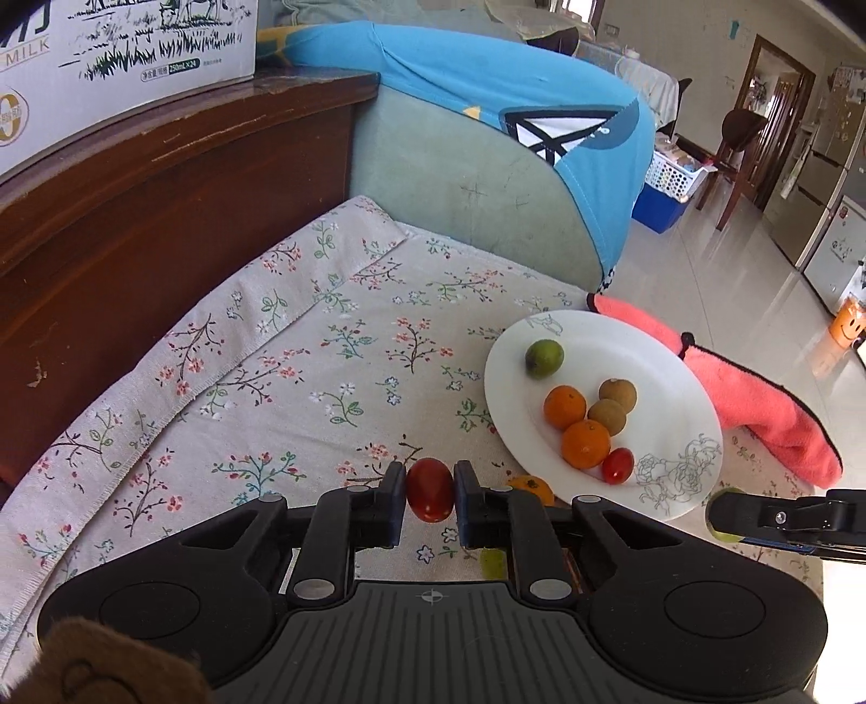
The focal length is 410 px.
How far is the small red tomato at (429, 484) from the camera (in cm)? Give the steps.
Real size ≈ 2.4 cm
Edge pixels: (428, 457), (431, 522)
Apparent size = sqrt((431 - 428)^2 + (522 - 457)^2) = 65 px
Depth = focal length * real size / apparent size = 410 * 2.4 / 65 = 15.1 cm
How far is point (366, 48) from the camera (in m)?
0.327
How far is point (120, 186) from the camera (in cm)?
14.9
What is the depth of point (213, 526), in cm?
8.0
